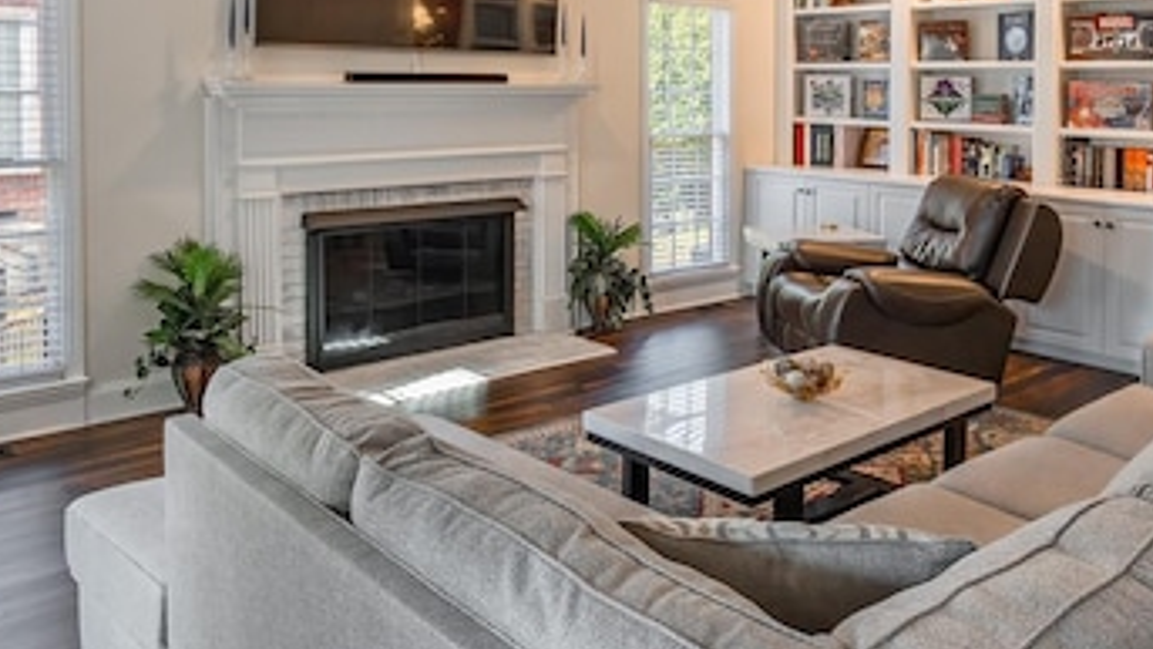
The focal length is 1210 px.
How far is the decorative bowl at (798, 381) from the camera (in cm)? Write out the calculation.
Edge pixels: (766, 376), (840, 376)
Actual span: about 23.8 cm
Span in pixels = 840 - 766 = 74 px
Distance from the camera = focal length * actual span / span in pixels = 1210 * 23.8 / 74 = 389.2 cm
